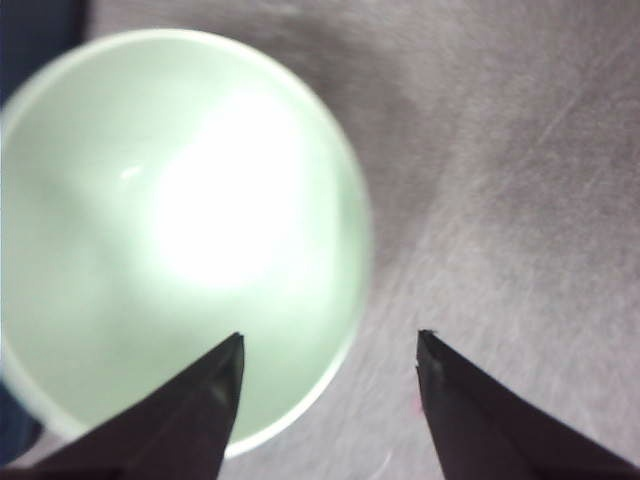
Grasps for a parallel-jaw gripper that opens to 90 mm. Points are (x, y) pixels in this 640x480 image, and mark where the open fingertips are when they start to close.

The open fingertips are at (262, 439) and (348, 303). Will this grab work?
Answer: No

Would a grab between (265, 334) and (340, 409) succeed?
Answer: Yes

